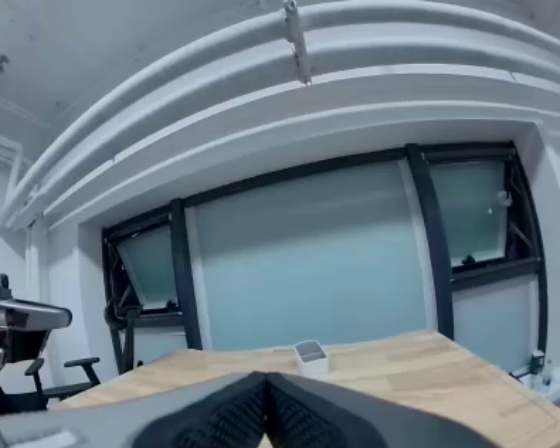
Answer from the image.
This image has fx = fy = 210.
| estimated 3D distance, the spot at pixel 441,143 to the spot at pixel 190,132 | 1.7 m |
| more distant: the spot at pixel 441,143 or the spot at pixel 319,374 | the spot at pixel 441,143 |
| distance from camera to the spot at pixel 322,312 | 1.3 m |
| depth of the spot at pixel 190,132 | 1.3 m |
